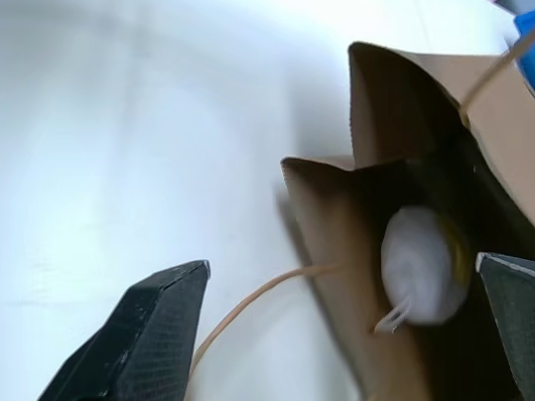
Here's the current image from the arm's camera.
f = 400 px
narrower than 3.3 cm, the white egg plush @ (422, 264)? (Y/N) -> N
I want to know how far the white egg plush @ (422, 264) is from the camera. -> 20.9 cm
